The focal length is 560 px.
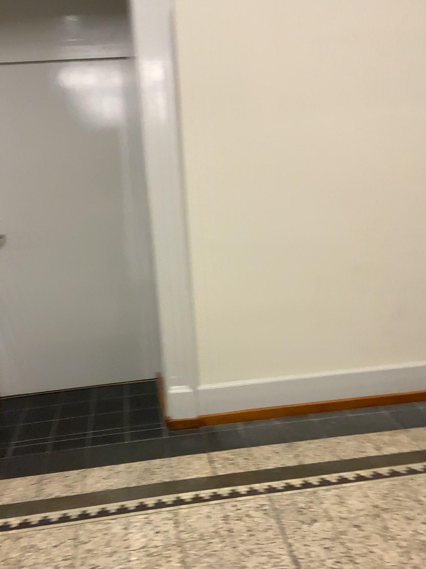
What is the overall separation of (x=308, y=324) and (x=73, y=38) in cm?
203

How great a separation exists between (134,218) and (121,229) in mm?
145

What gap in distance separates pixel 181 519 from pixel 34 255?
6.05 feet

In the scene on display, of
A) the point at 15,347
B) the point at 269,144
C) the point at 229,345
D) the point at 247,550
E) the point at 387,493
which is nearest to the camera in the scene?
the point at 247,550

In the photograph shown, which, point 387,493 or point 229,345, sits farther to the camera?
point 229,345

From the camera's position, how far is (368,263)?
3.02 meters

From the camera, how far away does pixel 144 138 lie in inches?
103

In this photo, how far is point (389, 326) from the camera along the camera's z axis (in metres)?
3.11

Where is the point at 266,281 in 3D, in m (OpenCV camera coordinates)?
(0.28, -0.01, 2.95)

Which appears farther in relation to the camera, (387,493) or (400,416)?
(400,416)

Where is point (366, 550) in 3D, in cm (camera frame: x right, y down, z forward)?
(57, 99, 206)

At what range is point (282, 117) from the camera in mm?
2754

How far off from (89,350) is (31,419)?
0.57 m

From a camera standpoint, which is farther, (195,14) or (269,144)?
(269,144)

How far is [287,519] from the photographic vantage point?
88.8 inches

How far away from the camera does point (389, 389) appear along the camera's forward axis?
3184mm

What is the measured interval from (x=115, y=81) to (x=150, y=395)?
1885 millimetres

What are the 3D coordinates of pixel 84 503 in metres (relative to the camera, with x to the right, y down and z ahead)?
(-0.56, 0.96, 2.41)

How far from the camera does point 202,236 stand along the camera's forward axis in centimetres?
284

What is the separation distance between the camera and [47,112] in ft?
10.4

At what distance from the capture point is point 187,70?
2634 millimetres

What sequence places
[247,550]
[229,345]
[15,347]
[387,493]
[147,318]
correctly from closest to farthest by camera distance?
[247,550] → [387,493] → [229,345] → [147,318] → [15,347]

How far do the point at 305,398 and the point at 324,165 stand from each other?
1267mm
